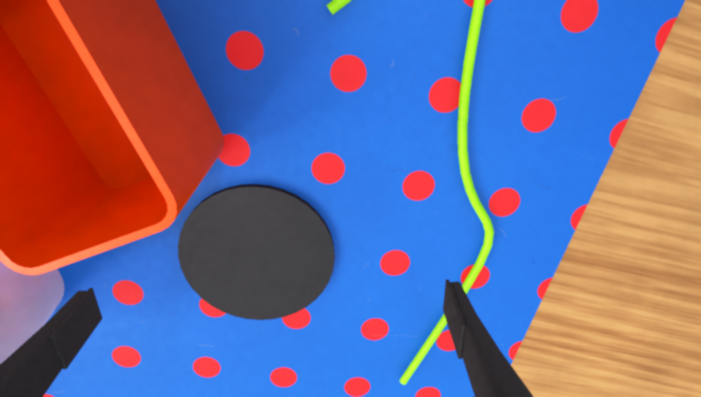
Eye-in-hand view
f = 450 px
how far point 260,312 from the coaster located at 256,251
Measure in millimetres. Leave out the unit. 43
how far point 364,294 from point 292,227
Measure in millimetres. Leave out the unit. 64
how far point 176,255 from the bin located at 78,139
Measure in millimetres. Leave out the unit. 80
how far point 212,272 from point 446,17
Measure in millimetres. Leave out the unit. 186
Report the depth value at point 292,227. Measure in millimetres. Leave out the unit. 251
